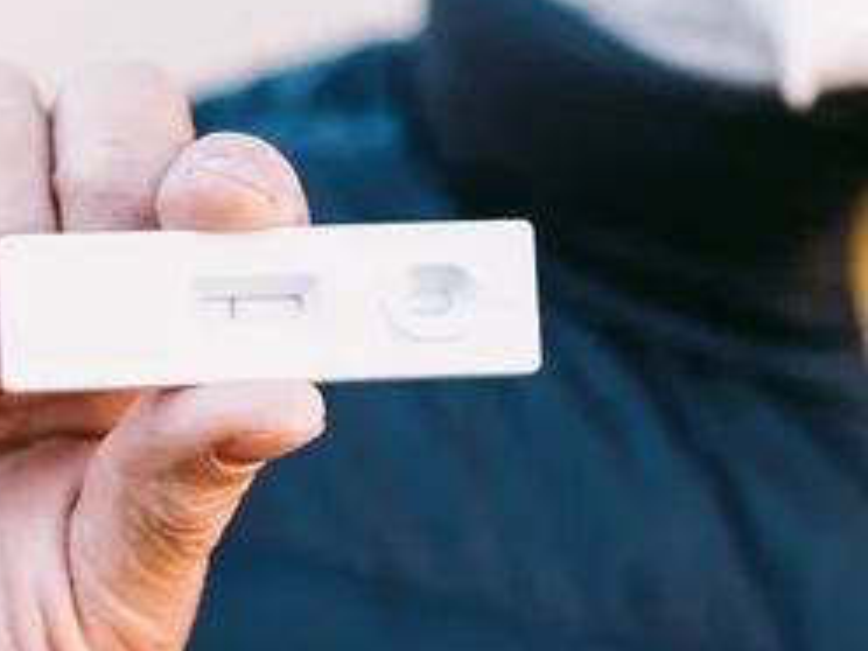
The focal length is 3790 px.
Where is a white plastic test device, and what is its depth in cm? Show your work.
Location: (271, 306)
Endpoints: (5, 313), (537, 299)
Size in the image = √((537 - 5)² + (313 - 299)²) = 532 px
Real size ≈ 6.6 cm
Distance from the camera = focal length × real size / size in the image = 3790 × 6.6 / 532 = 47.0 cm
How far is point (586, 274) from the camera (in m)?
0.655
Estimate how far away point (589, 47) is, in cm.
63.4
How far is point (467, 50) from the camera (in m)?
0.650
